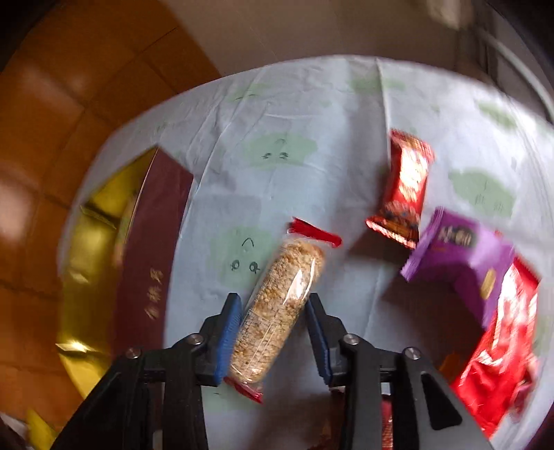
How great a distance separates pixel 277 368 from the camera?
0.12 m

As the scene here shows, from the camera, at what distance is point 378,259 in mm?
116

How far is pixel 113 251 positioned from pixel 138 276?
0.538ft

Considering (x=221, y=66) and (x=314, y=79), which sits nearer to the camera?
(x=314, y=79)

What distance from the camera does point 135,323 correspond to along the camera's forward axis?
0.13 m

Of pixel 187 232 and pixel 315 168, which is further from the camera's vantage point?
pixel 187 232

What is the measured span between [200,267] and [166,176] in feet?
0.30

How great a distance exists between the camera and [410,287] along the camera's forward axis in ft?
0.34

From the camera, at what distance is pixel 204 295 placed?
15.4cm

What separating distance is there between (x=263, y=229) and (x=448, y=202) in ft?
0.45

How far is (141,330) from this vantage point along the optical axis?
13.4cm

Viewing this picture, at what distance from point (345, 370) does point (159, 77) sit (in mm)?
1238

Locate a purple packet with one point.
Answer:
[461,256]

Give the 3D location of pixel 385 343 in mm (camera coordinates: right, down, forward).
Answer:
(64, 58, 99)

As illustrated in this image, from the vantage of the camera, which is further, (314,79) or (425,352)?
(314,79)

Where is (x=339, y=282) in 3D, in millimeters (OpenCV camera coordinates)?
(40, 24, 121)

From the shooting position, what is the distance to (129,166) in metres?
0.20

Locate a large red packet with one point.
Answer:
(502,353)

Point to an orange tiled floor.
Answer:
[52,138]

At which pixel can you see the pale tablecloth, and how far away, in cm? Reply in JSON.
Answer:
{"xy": [305, 114], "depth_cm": 17.8}

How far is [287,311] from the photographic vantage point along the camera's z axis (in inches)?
4.23
